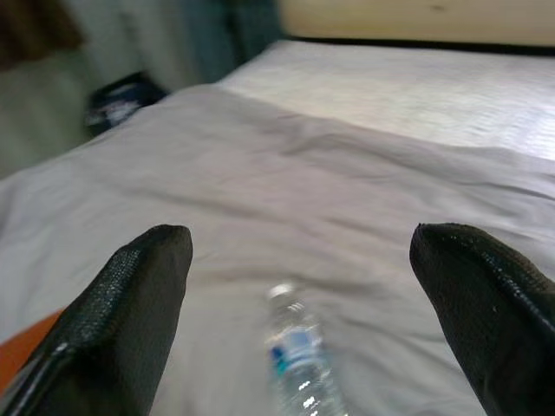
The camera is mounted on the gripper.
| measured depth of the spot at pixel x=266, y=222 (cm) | 55.6 |
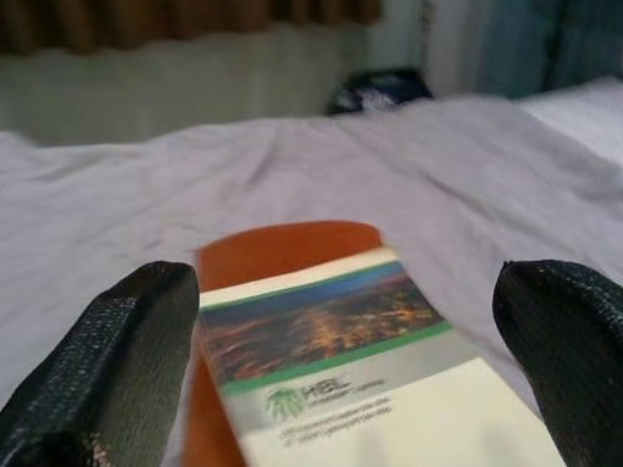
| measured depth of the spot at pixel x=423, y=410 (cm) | 34.6 |
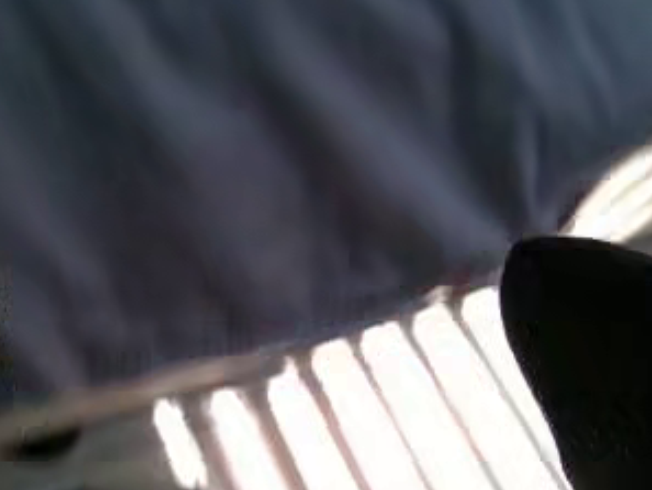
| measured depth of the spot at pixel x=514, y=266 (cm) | 11.0 |
